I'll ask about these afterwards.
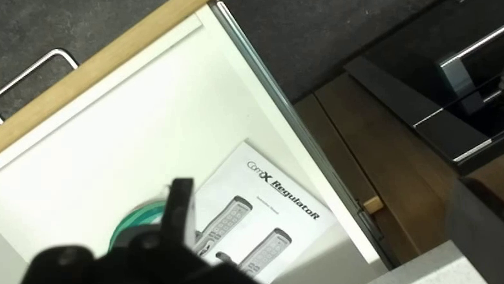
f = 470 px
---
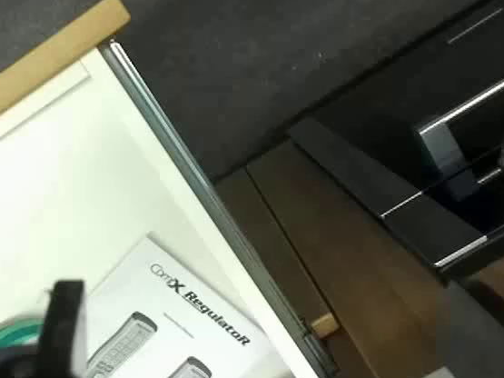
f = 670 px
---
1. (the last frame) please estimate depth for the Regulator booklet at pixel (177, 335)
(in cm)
56.0
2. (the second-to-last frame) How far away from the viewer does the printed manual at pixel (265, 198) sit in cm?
55.6
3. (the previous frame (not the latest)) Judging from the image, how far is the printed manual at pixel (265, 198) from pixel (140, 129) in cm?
16.6
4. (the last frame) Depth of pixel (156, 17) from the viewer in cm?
122.6
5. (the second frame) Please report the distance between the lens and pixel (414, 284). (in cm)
59.7
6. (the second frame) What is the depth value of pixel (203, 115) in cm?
129.0
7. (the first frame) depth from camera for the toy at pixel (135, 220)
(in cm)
52.6
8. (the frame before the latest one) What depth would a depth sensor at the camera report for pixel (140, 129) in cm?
53.2
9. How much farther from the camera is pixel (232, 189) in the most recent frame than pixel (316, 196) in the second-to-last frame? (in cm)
63.4
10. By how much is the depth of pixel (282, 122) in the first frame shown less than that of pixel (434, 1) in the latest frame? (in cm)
85.1
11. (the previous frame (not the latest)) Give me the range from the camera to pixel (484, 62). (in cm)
65.0
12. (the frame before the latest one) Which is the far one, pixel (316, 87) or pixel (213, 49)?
pixel (316, 87)
